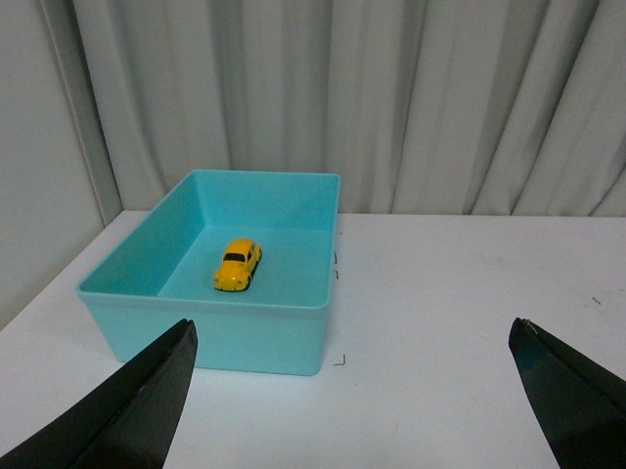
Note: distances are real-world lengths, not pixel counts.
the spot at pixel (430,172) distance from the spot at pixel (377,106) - 14.2 cm
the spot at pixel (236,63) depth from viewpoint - 56.3 cm
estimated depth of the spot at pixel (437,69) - 54.9 cm
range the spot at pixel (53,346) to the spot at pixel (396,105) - 54.7 cm
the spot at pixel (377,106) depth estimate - 57.7 cm
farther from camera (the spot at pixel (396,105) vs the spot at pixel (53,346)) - the spot at pixel (396,105)
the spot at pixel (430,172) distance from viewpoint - 63.3 cm
